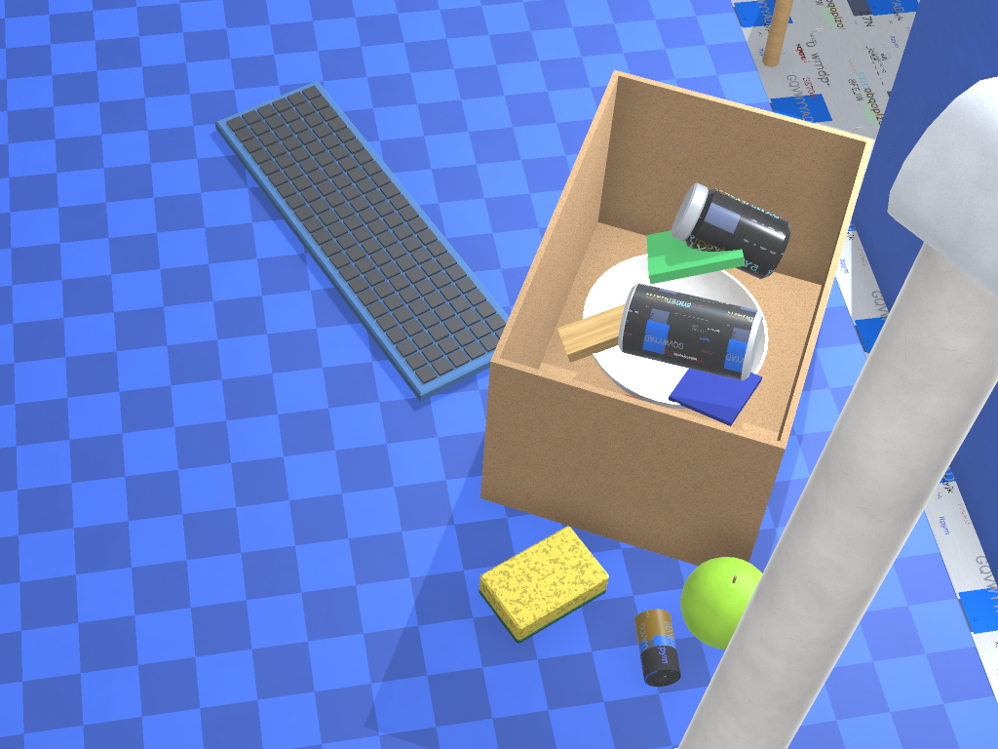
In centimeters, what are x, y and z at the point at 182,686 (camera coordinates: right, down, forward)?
(-27.9, 27.5, 154.2)

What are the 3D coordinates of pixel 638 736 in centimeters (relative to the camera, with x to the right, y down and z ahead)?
(12.3, 31.8, 153.4)

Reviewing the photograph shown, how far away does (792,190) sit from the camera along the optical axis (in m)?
1.752

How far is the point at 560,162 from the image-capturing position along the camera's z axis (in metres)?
1.936

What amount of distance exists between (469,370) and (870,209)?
1.156 meters

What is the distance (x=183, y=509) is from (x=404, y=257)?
1.191ft

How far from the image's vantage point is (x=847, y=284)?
2.704 metres

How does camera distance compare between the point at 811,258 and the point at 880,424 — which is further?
the point at 811,258

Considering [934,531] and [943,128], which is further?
[934,531]

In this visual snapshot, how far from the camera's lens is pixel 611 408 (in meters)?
1.490

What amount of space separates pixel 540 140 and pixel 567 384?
0.541 m

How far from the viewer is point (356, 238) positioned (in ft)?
6.027

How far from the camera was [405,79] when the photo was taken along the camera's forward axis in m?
2.001

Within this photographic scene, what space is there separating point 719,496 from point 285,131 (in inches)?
27.02

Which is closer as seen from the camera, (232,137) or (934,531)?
(232,137)

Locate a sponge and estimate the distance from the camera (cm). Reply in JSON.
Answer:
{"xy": [543, 584], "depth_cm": 158.5}

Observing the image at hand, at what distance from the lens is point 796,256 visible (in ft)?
5.984

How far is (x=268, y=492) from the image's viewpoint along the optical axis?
5.460 ft

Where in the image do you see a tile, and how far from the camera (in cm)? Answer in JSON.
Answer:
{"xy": [714, 394], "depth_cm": 165.2}
